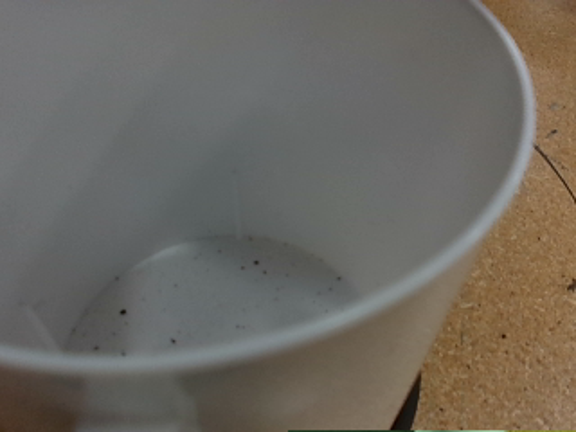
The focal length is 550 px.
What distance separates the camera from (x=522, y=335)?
22.1 centimetres

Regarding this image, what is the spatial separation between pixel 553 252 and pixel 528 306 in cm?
3.8

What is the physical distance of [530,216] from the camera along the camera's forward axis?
0.271 metres

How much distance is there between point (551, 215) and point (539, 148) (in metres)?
0.055

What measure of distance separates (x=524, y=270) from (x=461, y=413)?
0.262 ft

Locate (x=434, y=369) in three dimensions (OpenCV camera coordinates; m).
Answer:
(0.052, 0.058, 0.207)

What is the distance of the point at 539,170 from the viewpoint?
298mm

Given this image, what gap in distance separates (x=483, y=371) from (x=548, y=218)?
100 millimetres

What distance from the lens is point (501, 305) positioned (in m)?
0.231

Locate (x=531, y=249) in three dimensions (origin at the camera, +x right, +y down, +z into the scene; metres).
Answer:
(0.108, 0.016, 0.256)

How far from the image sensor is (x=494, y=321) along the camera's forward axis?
8.87 inches

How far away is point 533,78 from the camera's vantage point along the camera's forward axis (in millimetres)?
368

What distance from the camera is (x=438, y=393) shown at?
20.1cm

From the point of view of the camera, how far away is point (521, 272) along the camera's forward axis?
0.245m

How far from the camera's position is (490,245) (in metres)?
0.255

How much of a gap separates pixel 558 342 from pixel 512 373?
0.089ft

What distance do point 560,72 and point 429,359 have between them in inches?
10.14

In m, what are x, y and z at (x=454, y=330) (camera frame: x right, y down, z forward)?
(0.063, 0.046, 0.220)
